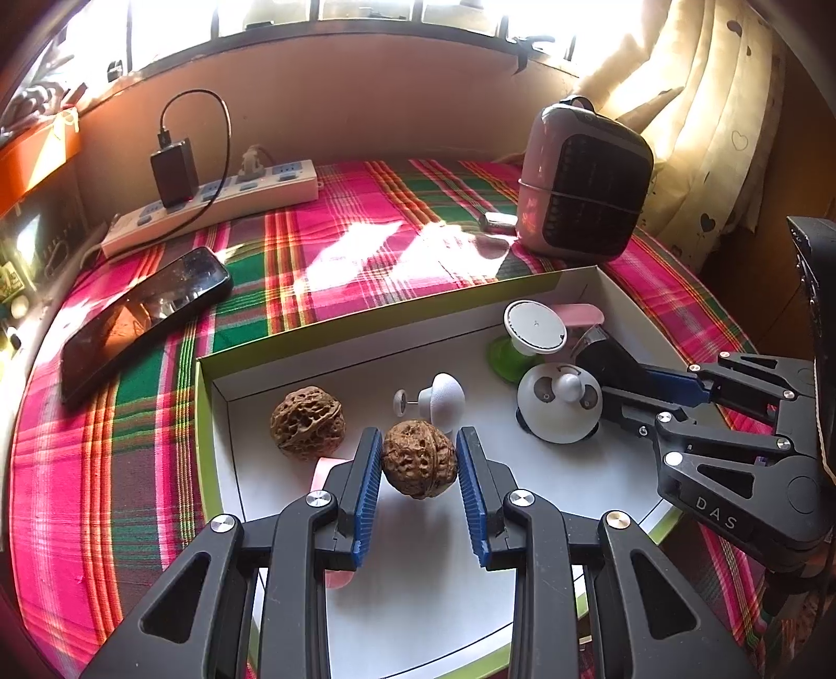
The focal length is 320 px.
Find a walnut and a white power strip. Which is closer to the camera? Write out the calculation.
Walnut: pixel (419, 458), depth ~ 10.3 cm
White power strip: pixel (286, 185), depth ~ 26.1 cm
Comparison: 10.3 < 26.1
Closer to the camera: walnut
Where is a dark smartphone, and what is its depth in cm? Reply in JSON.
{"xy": [196, 281], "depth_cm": 18.2}
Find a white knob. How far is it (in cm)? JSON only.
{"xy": [570, 390], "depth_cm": 13.7}
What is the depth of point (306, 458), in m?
0.116
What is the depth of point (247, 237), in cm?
23.8
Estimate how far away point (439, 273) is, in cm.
22.1
